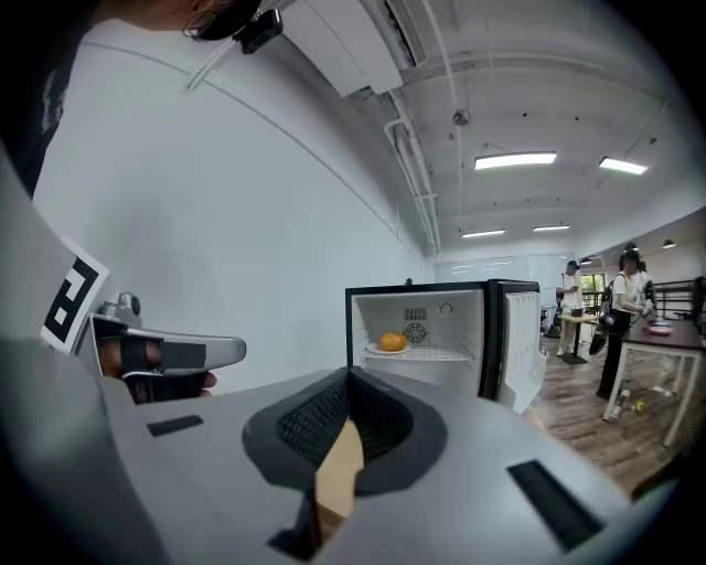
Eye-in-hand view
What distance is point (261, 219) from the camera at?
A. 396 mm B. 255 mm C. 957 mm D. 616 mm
D.
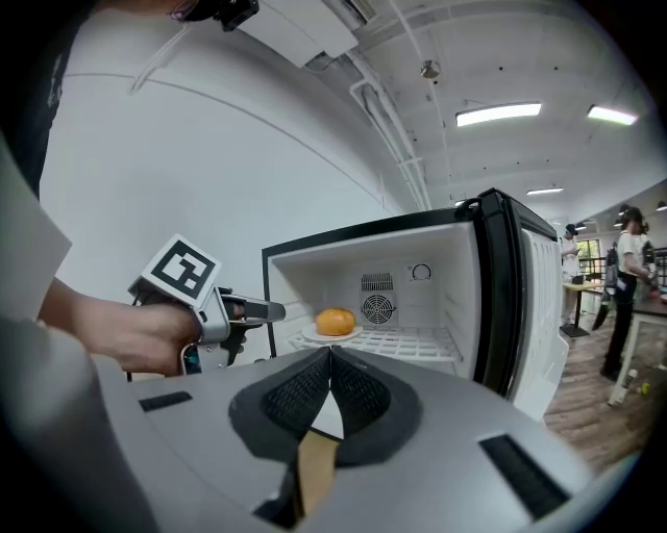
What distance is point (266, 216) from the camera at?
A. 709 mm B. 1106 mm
A.
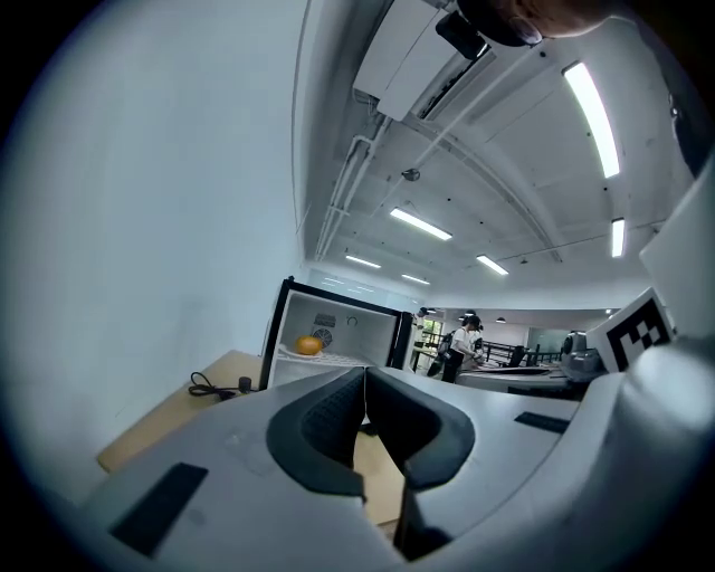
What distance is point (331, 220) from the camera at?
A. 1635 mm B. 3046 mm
B.
